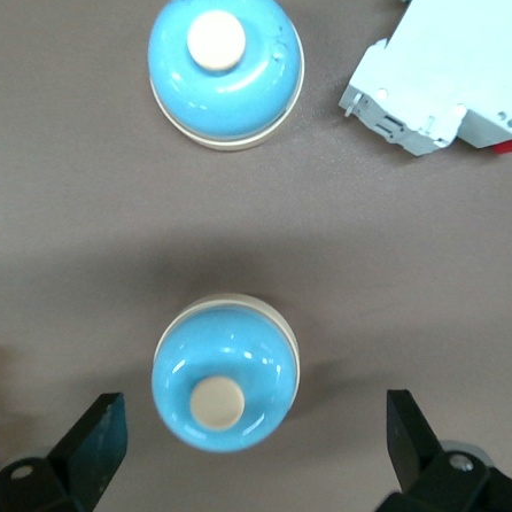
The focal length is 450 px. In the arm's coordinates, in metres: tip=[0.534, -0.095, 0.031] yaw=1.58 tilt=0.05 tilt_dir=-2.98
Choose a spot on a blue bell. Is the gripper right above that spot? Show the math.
Blue bell: at (226, 372)
Spot straight below the gripper: (256, 396)
Error right in the picture ≈ -0.011 m
Error up in the picture ≈ 0.009 m
Picture right, in the arm's axes = (cos(yaw), sin(yaw)) = (cos(1.58), sin(1.58)) = (-0.009, 1.000)
Picture up, in the arm's axes = (-sin(yaw), cos(yaw)) = (-1.000, -0.009)
Move = error right × picture right + error up × picture up = -0.011 × (-0.009, 1.000) + 0.009 × (-1.000, -0.009) = (-0.009, -0.011) m
Target = tip + move = (0.534, -0.095) + (-0.009, -0.011) = (0.525, -0.106) m
Length of the move = √((-0.009)² + (-0.011)²) = 0.014 m
Lined up (within 0.02 m)? 0.014 < 0.02, so yes
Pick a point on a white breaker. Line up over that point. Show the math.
White breaker: at (468, 57)
Spot straight below the gripper: (256, 396)
Error right in the picture ≈ 0.077 m
Error up in the picture ≈ 0.122 m
Picture right, in the arm's axes = (cos(yaw), sin(yaw)) = (cos(1.58), sin(1.58)) = (-0.009, 1.000)
Picture up, in the arm's axes = (-sin(yaw), cos(yaw)) = (-1.000, -0.009)
Move = error right × picture right + error up × picture up = 0.077 × (-0.009, 1.000) + 0.122 × (-1.000, -0.009) = (-0.123, 0.076) m
Target = tip + move = (0.534, -0.095) + (-0.123, 0.076) = (0.411, -0.019) m
Length of the move = √((-0.123)² + 0.076²) = 0.145 m
Lined up to begin with (within 0.02 m)? 0.145 ≥ 0.02, so no
